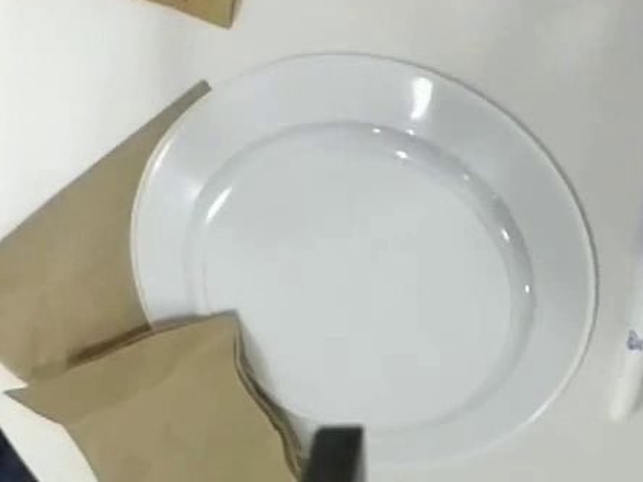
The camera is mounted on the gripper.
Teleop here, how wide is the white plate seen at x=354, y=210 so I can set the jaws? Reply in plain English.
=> The span of the white plate seen at x=354, y=210 from edge to edge is 0.19 m.
